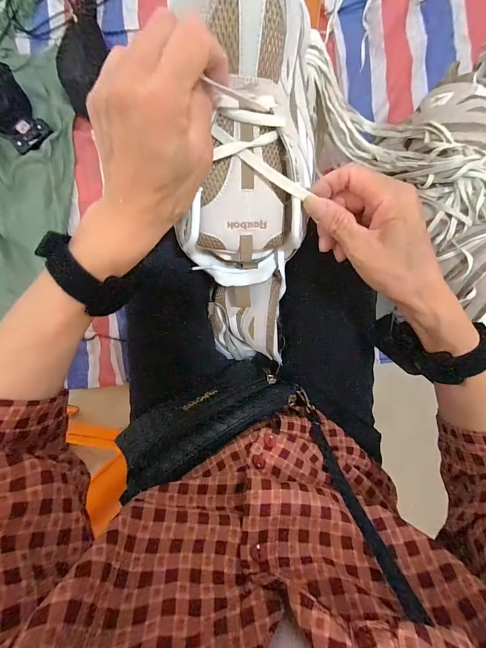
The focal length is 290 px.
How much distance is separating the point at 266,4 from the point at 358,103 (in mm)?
758

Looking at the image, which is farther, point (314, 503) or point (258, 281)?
point (258, 281)

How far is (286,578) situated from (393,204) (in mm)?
285

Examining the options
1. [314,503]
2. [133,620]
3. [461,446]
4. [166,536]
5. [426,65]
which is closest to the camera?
[133,620]

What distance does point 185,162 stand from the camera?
17.8 centimetres

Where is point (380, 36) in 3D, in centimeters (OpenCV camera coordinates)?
(34.9, -73.2, 73.0)

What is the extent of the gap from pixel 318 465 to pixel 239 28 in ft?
1.225

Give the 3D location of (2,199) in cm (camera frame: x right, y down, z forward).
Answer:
(-68.2, -35.2, 81.6)

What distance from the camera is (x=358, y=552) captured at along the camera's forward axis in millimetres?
229

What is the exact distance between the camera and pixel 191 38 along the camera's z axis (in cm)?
15.4

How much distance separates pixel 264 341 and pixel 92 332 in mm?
627

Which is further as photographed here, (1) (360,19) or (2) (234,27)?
(1) (360,19)

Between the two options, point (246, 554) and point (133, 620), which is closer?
point (133, 620)

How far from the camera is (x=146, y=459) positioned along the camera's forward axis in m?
0.320

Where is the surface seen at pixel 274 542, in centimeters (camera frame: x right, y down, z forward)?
(2.6, 17.8, 23.4)

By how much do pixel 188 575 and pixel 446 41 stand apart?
3.807 ft

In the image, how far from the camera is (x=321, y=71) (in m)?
0.468

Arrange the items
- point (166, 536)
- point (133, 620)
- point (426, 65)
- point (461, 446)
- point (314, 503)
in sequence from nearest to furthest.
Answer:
point (133, 620), point (166, 536), point (314, 503), point (461, 446), point (426, 65)

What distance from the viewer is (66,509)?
21.1cm

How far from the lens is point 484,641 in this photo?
0.567 ft

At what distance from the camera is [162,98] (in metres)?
0.155

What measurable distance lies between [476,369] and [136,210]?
0.290 meters

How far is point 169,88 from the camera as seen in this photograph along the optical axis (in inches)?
6.09
